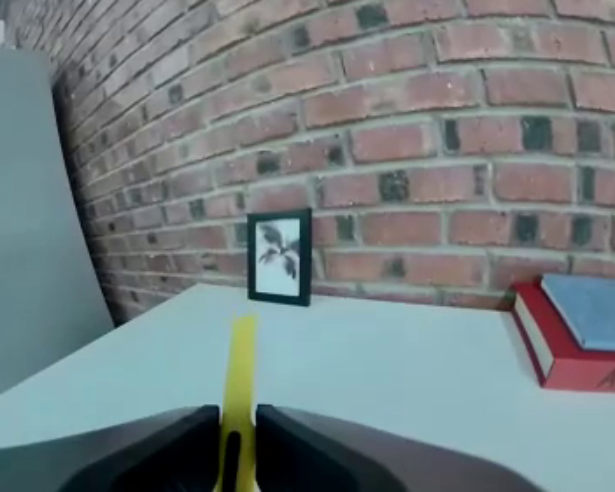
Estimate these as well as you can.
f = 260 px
Q: What's farther from the viewpoint: the point at (x=233, y=387) or the point at (x=225, y=337)? Reply in plain English.
A: Probably the point at (x=225, y=337).
Q: How far away does the point at (x=368, y=309) sit from the point where this was shot? Reply in plain English.
A: It's 39.4 cm away.
Q: The spot seen at (x=239, y=403) — depth? Reply in plain English.
A: About 10.2 cm.
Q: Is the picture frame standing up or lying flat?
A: The picture frame is standing upright.
Q: What is the direct line distance between the point at (x=225, y=337) and the spot seen at (x=239, y=403)? Reply in plain English.
A: Somewhere around 26.2 cm.
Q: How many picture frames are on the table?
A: One picture frame
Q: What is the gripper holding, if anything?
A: The gripper is holding a slim yellow object with a dark mark near its lower end.
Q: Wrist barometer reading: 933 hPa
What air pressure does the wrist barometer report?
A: The wrist barometer reports 933 hPa.
